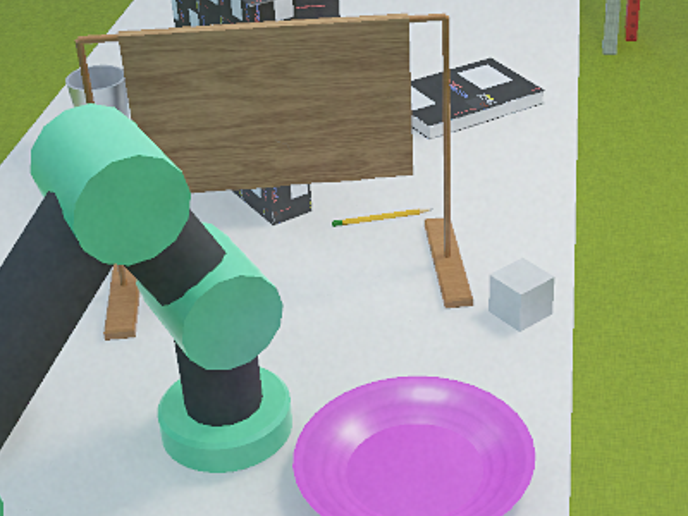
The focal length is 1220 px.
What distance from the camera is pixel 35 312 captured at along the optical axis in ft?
2.916

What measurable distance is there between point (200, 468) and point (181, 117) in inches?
13.32

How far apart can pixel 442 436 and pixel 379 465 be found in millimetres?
66

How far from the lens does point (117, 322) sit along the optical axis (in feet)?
4.075

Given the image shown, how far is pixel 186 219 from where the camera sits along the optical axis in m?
0.927

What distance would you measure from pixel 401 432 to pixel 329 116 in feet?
1.044

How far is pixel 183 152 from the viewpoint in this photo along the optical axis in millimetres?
1206

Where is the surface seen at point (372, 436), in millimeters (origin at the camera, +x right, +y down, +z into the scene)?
(25, 158, 1092)

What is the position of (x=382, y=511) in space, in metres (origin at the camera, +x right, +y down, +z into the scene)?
(0.032, 0.210, 1.015)

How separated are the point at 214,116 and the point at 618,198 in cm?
154.8

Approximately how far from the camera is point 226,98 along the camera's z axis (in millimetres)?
1180

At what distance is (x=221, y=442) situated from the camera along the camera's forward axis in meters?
1.052

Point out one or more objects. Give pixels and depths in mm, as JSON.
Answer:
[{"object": "plate", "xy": [413, 460], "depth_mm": 1063}, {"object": "block", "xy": [522, 294], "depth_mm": 1186}, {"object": "book", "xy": [472, 97], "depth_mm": 1602}]

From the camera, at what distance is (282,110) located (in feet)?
3.907

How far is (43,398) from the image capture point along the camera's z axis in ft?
3.838
